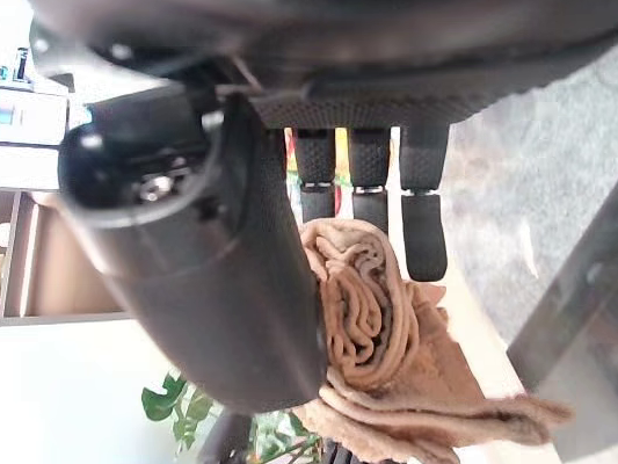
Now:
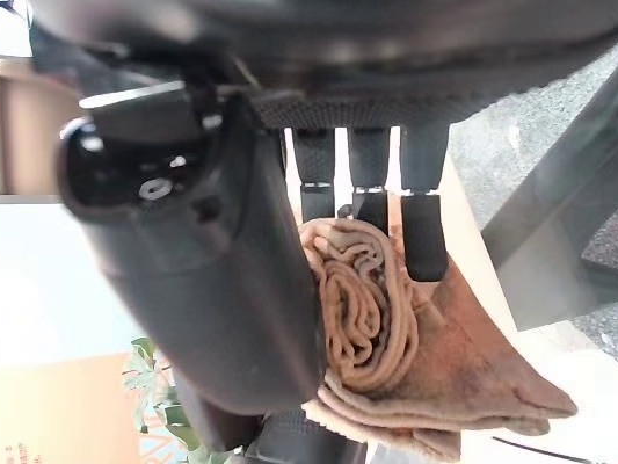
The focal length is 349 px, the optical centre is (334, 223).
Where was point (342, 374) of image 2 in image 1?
moved
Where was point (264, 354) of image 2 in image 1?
on the gripper
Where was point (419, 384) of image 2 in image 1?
moved
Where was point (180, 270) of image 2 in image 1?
on the gripper
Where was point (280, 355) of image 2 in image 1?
on the gripper
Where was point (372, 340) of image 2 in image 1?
moved
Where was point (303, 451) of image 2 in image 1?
out of view
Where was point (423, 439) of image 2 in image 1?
moved
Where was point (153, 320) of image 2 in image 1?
on the gripper
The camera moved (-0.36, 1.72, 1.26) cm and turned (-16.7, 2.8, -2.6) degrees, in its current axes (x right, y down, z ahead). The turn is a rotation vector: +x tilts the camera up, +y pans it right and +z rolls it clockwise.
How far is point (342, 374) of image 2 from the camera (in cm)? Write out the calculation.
In image 1: it moved, so can't triangulate
Depth by eye ~ 11.5 cm
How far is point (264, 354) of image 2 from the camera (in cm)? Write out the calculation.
In image 1: it moves with the camera, so can't triangulate
Depth by eye ~ 8.4 cm
